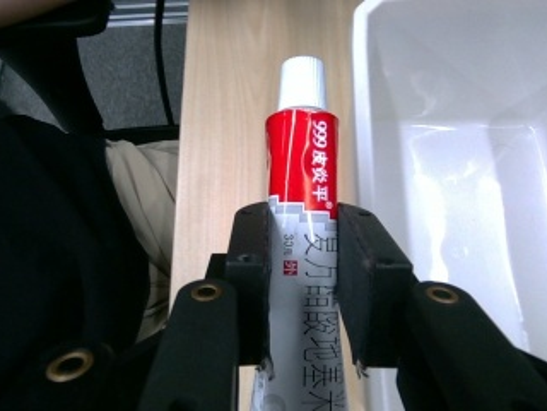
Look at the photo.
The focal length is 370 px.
the point at (476, 134) depth - 0.308 meters
far object the point at (12, 105) vs the point at (412, 288) - the point at (12, 105)
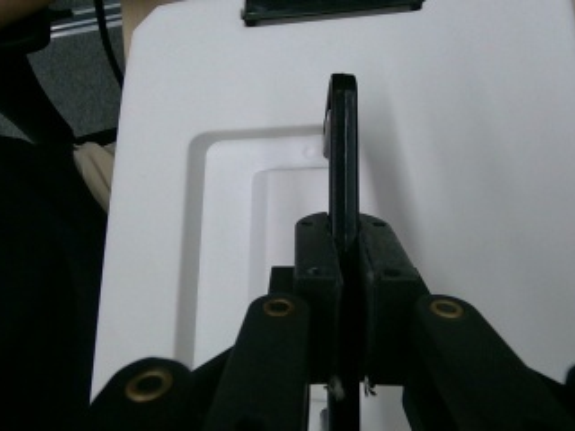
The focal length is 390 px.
the point at (442, 272) depth - 0.110 meters
far object the point at (565, 205) vs the point at (230, 282) - the point at (230, 282)
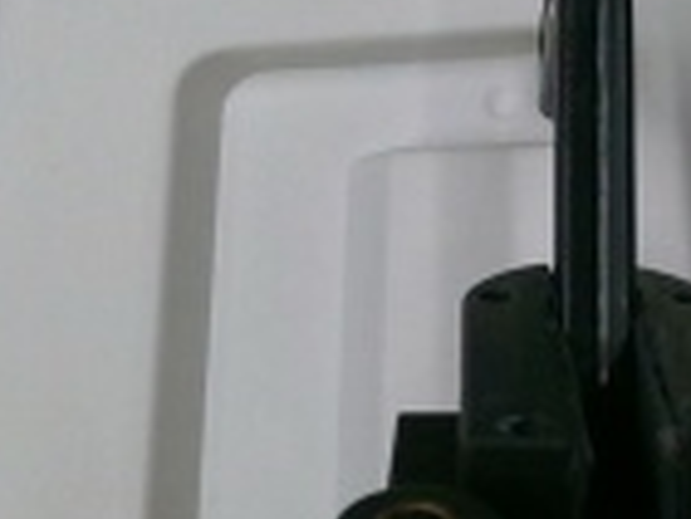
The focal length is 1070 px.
the point at (237, 61) depth - 0.154 meters
far object the point at (124, 7) vs the point at (374, 403) - the point at (124, 7)
